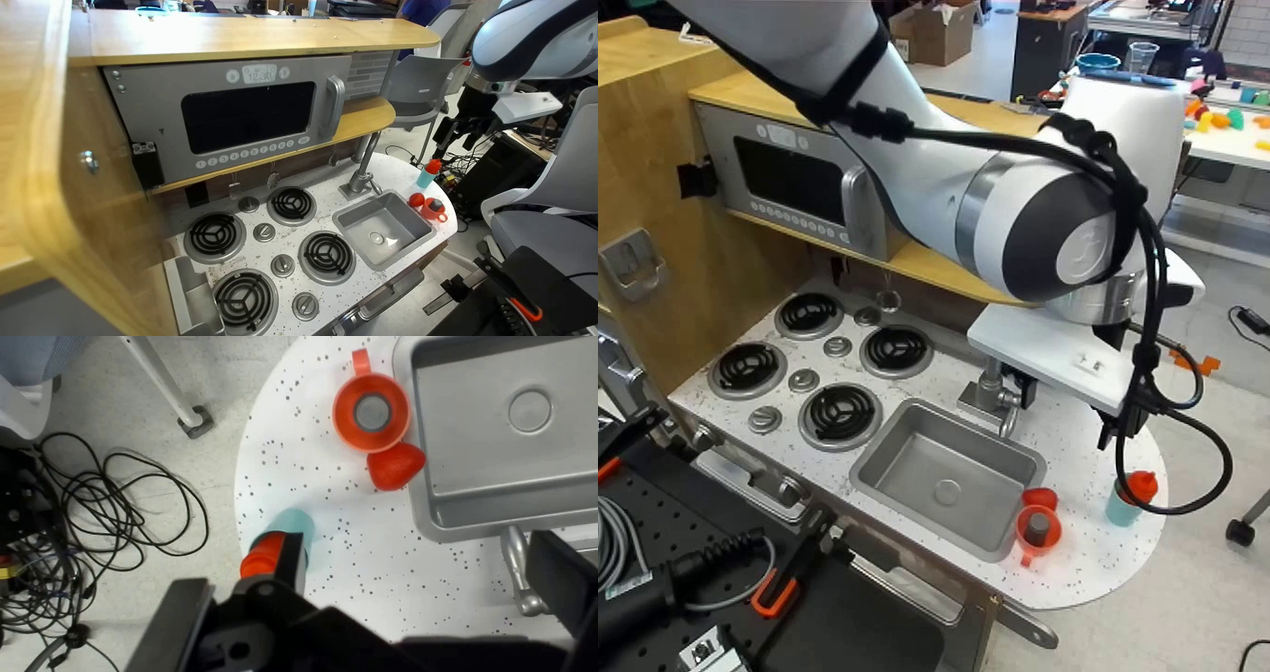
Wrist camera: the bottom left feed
Looking at the gray cylinder at x=373, y=413, how wide is it? In mm, please. Reply in plain English.
Best guess: 26 millimetres.
Which one is more distant from the lens: the speckled counter at x=360, y=533 or the red cap at x=264, y=557? Reply in plain English.
That would be the speckled counter.
Find the distance between the gray cylinder at x=373, y=413 and the camera. In mm, please. Reply in plain English.
Approximately 291 millimetres.
Nearer to camera: the teal bottle at x=297, y=523, or the red-orange mug at x=347, y=426? Reply in plain English.
Pretty sure it's the red-orange mug.
